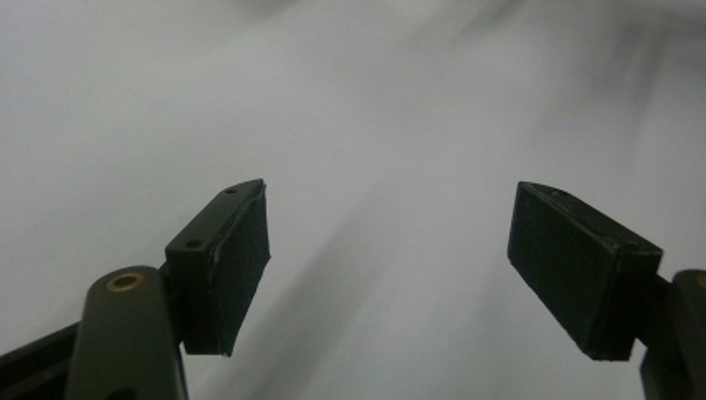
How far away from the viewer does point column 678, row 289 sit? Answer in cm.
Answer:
6.0 centimetres.
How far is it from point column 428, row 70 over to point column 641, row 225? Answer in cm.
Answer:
14.7 centimetres.
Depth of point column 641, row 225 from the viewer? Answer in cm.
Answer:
19.0 centimetres.
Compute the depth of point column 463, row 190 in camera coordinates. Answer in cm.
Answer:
18.2 centimetres.
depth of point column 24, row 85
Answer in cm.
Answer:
17.1 centimetres.
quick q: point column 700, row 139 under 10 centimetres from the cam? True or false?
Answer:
False.
